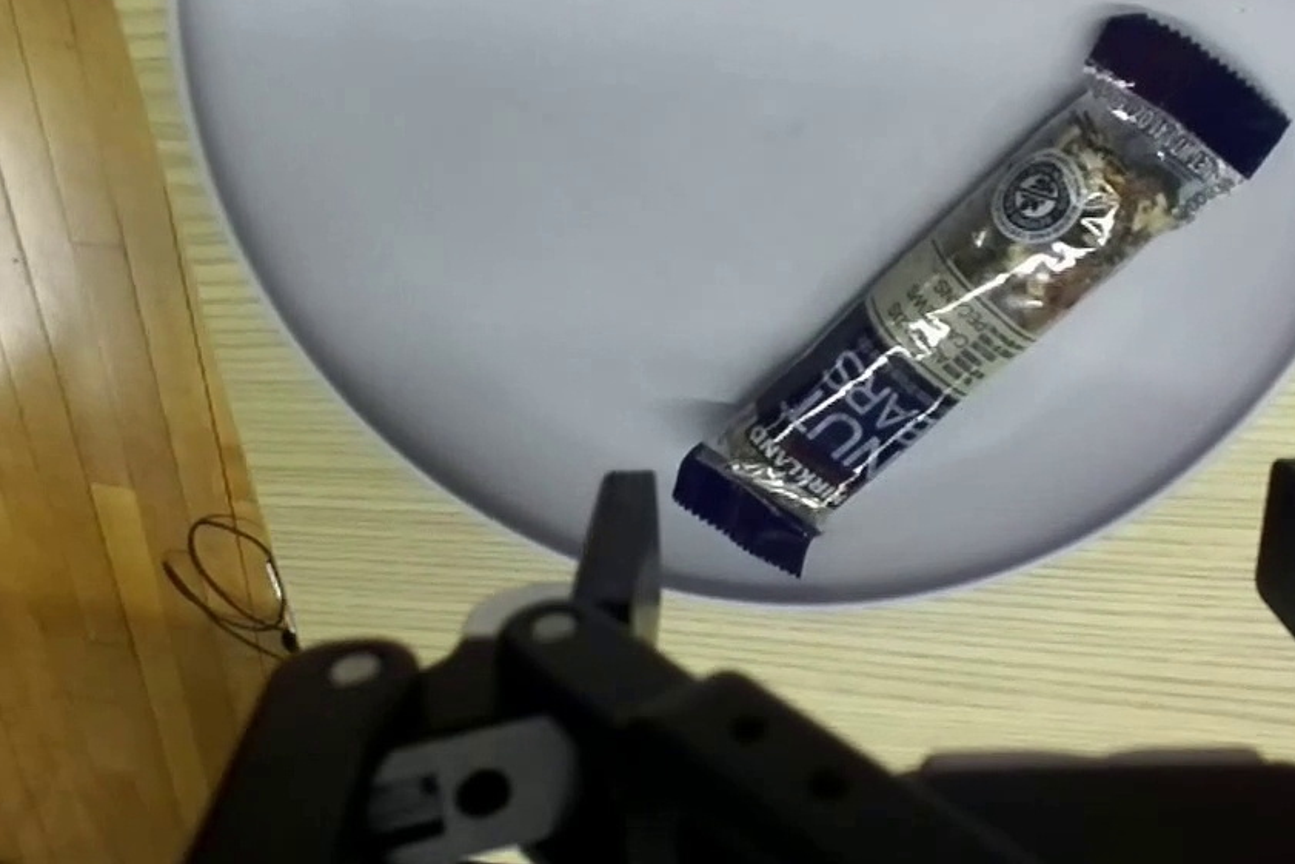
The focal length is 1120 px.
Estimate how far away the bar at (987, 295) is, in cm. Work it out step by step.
Actual size ≈ 16.0 cm
Endpoints: (742, 549), (1217, 60)
Size in pixels = √((1217 - 742)² + (549 - 60)²) = 682 px
Depth = focal length · actual size / size in pixels = 1120 · 16.0 / 682 = 26.3 cm
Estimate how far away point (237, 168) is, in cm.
27.0
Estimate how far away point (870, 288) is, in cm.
27.1
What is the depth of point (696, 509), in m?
0.289
